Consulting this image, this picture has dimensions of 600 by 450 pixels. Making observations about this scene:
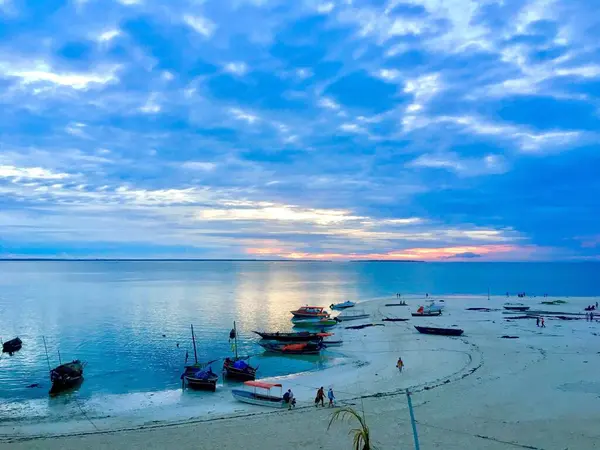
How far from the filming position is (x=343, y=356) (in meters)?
46.1

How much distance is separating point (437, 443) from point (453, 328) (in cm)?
3968

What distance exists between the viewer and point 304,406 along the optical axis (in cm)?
2852

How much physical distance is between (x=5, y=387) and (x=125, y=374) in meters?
9.47

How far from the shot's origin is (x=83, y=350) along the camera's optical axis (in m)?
51.6

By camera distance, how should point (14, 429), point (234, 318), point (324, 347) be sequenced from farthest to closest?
point (234, 318)
point (324, 347)
point (14, 429)

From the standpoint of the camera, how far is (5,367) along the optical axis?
43938 millimetres

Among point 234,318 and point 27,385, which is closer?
point 27,385

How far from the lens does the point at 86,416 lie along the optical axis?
29234 mm

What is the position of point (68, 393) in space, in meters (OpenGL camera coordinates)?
(-18.44, -13.42, -34.91)

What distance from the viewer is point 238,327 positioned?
6531 centimetres

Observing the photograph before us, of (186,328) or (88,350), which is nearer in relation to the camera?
(88,350)

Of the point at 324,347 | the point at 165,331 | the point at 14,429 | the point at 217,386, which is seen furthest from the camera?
the point at 165,331

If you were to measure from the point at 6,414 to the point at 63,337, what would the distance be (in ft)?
106

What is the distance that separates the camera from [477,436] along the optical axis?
22.0 meters

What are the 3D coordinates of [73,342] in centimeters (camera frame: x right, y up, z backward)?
(-2906, -1508, -5622)

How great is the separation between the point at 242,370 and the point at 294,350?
11.0 meters

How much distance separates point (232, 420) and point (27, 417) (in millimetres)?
14596

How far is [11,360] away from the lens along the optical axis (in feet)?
155

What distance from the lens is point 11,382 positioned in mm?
38656

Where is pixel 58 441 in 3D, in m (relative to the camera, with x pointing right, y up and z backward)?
(-13.12, -11.76, -23.80)

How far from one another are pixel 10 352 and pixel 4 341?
30.2ft
